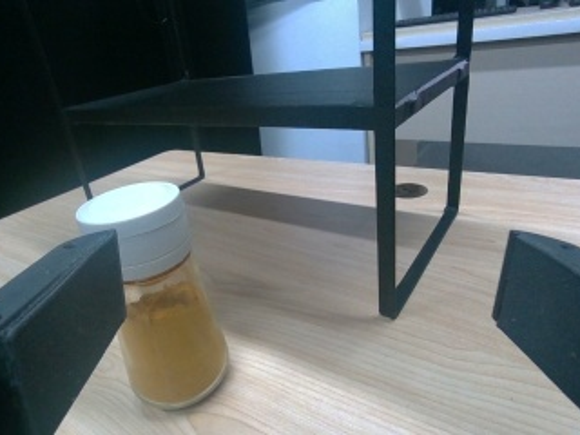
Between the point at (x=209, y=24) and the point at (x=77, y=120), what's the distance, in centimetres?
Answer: 102.0 cm
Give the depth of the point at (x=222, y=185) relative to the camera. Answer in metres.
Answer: 0.721 m
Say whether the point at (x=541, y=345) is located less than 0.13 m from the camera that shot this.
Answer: Yes
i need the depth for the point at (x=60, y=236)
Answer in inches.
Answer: 23.9 in
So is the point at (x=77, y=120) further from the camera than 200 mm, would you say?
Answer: Yes
